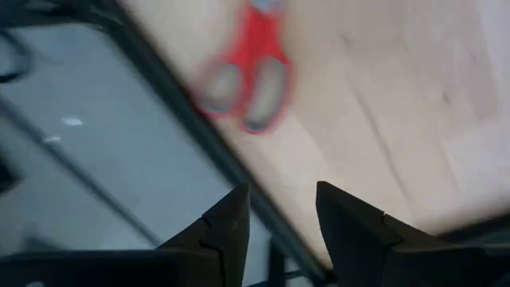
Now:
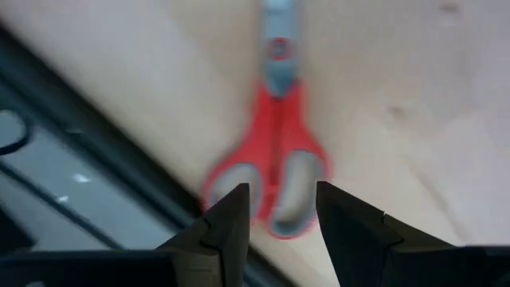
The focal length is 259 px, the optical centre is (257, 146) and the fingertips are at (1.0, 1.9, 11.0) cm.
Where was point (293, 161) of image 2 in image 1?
[268, 73]
